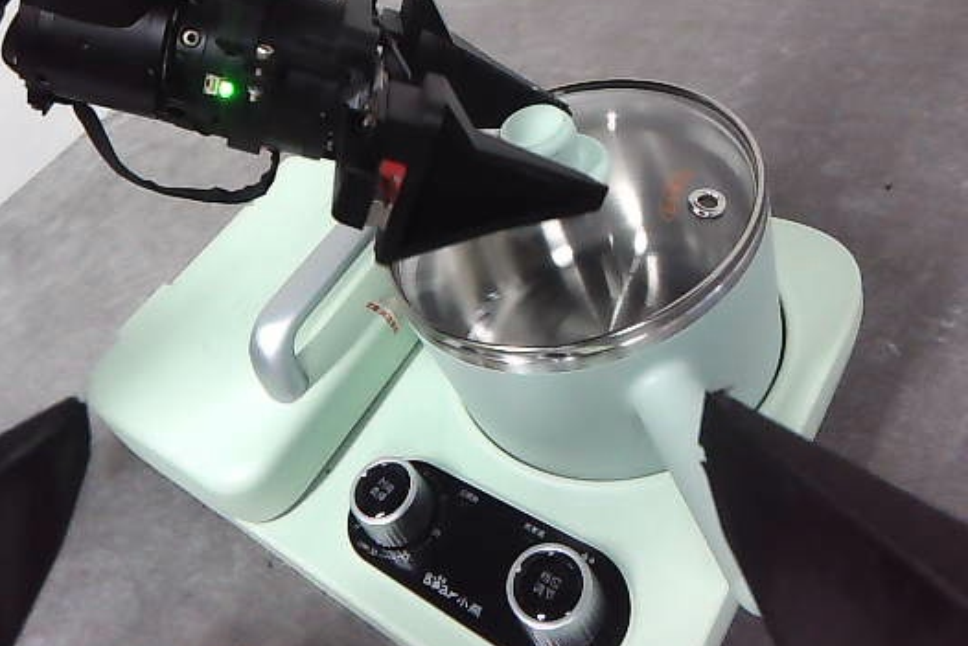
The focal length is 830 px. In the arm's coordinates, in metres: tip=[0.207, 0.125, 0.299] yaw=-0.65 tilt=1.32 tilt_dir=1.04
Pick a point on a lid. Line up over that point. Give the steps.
Lid: at (700, 170)
Where the gripper would land: below the picture
Error right in the picture ≈ 0.077 m
Error up in the picture ≈ 0.201 m
Picture right, in the arm's axes = (cos(yaw), sin(yaw)) = (cos(-0.65), sin(-0.65)) = (0.796, -0.605)
Picture up, in the arm's axes = (-sin(yaw), cos(yaw)) = (0.605, 0.796)
Move = error right · picture right + error up · picture up = 0.077 · (0.796, -0.605) + 0.201 · (0.605, 0.796) = (0.183, 0.113) m
Goal = tip + move = (0.207, 0.125) + (0.183, 0.113) = (0.390, 0.238) m
Length of the move = √(0.183² + 0.113²) = 0.215 m
Lined up already (within 0.02 m)? 0.215 ≥ 0.02, so no
